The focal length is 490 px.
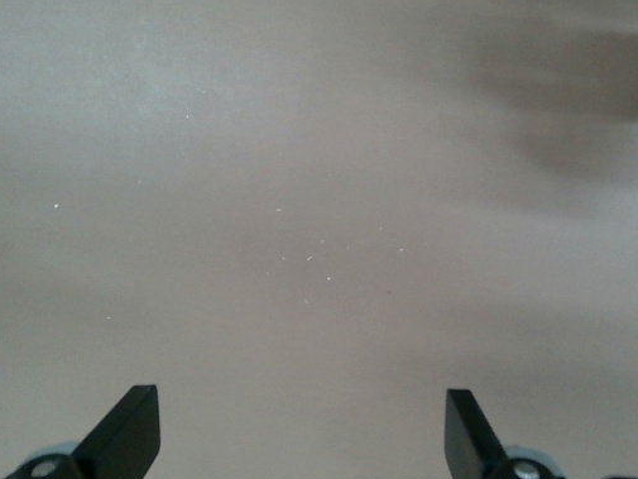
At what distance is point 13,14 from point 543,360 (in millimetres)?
743

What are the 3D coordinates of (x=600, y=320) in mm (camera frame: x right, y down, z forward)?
(336, 97, 569)

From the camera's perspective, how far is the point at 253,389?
2.001 ft

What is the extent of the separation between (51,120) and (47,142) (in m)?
0.03

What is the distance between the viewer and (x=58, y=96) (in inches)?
22.60

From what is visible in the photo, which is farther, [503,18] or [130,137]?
[130,137]

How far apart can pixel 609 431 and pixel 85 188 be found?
699 millimetres

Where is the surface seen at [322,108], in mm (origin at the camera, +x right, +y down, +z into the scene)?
(5, -151, 556)

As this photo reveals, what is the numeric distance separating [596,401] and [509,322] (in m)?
0.15

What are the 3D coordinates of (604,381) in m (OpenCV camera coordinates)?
(0.346, 0.172, 0.580)

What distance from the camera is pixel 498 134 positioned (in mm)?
547

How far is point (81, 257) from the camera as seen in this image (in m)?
0.60

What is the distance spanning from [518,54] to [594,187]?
0.18 meters

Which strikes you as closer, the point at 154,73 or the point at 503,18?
the point at 503,18

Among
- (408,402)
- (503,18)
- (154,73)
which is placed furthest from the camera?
(408,402)

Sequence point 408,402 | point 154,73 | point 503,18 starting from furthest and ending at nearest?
point 408,402
point 154,73
point 503,18

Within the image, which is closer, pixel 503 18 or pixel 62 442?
pixel 503 18

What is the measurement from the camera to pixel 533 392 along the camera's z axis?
58.7cm

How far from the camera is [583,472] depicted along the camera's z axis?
23.53 inches

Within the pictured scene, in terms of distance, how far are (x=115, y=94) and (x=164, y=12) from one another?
110 millimetres

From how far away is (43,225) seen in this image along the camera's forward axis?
1.960 ft

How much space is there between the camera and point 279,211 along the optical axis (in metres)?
0.58

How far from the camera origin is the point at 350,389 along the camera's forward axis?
1.974 feet
